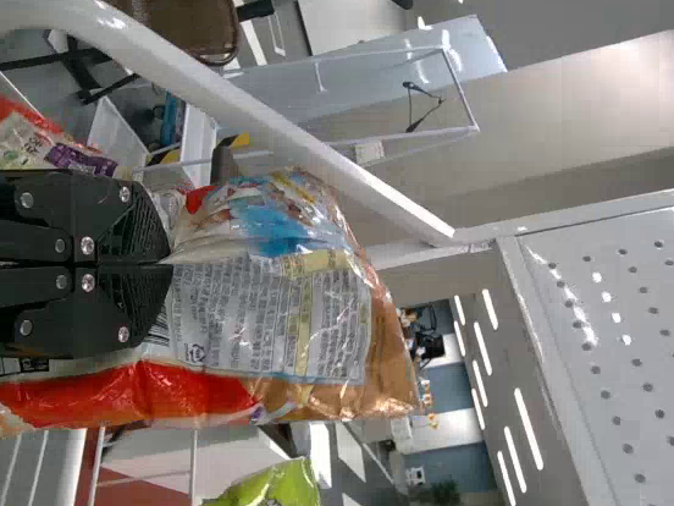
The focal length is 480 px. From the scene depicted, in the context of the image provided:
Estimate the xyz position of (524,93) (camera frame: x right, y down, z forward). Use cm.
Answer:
(80.6, -68.7, 208.0)

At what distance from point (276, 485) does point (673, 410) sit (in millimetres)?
241

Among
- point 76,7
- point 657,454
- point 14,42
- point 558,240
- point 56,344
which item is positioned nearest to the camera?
point 56,344

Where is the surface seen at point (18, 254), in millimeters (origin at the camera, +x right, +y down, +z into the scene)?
(-70, 0, 105)

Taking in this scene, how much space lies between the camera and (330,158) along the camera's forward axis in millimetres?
291

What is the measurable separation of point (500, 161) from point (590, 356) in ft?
5.700

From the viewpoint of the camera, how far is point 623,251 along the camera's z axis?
1.137ft

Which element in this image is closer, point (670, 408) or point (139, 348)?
point (139, 348)

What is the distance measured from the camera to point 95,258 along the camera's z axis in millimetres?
130

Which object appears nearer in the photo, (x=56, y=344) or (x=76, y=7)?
(x=56, y=344)

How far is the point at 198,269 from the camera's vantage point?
0.536ft

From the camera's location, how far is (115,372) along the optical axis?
0.147 meters

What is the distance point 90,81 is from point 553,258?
2374mm

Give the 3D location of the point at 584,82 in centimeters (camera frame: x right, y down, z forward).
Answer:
(105.3, -72.7, 205.6)

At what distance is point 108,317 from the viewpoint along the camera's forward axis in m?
0.133

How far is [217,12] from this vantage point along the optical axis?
6.621 ft

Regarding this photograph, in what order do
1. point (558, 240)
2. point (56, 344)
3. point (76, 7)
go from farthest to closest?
point (558, 240) > point (76, 7) > point (56, 344)

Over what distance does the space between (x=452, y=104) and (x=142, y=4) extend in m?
1.345

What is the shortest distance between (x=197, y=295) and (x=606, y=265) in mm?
300

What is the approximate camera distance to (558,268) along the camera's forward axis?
1.144 ft

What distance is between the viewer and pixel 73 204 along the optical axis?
0.395 feet

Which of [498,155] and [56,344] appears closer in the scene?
[56,344]

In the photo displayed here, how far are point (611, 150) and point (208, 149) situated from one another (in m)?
1.682
